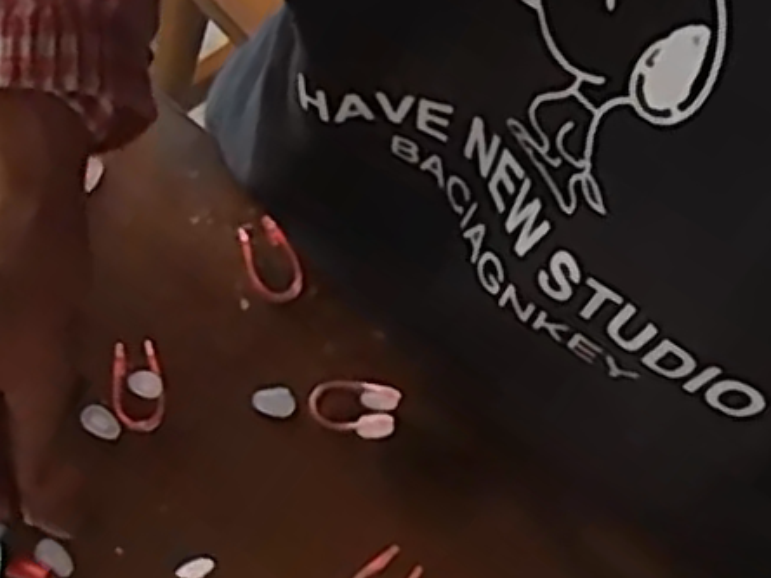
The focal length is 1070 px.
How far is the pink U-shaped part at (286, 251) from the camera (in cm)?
46.1
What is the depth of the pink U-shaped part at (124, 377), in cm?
44.2
